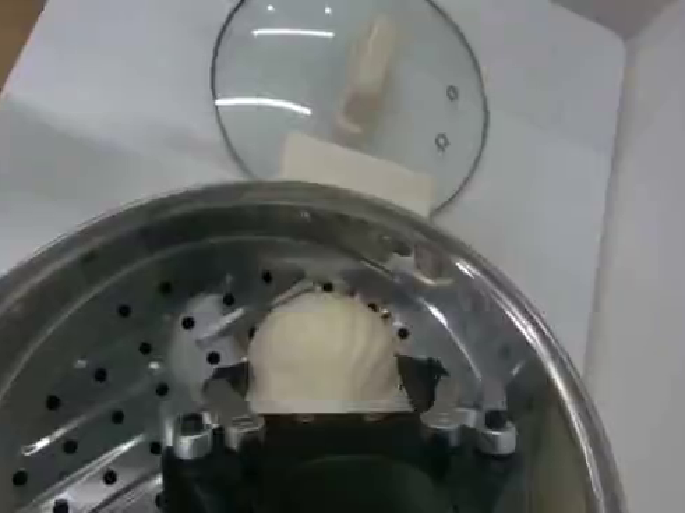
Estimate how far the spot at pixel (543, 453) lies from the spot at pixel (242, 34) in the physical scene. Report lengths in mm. 436
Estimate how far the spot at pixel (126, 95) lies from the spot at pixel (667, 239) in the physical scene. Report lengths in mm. 519
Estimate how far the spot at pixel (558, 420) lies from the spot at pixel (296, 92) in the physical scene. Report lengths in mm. 365
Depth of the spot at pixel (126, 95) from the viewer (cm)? 40.6
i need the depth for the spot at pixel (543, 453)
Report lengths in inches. 8.8
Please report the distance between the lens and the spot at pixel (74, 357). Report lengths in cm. 21.4
